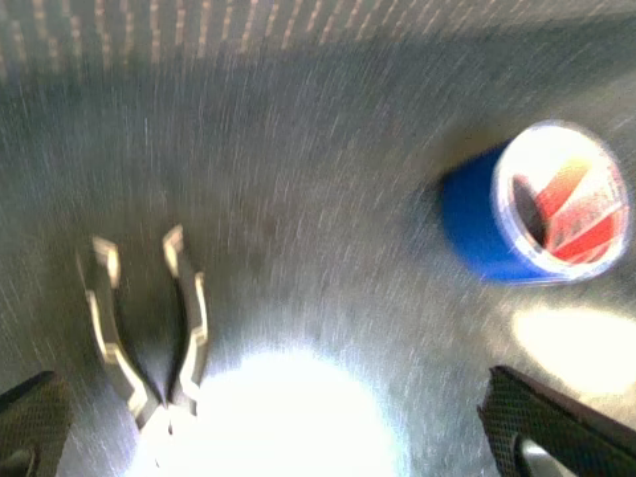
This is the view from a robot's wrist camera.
[request] The arm must reach the pliers at (191, 326), starting from the blue tape roll at (533, 199); which direction across the image is that, left or right?
[reply] Left
[request] Turn this photo 90° to the right: does the pliers at (191, 326) end up below or above the blue tape roll at (533, 199)?
[reply] Above
[request] Using screen coordinates where y increases downward, is the dy needed to move a cursor from the blue tape roll at (533, 199) to the pliers at (191, 326) negative or positive?
[reply] Positive
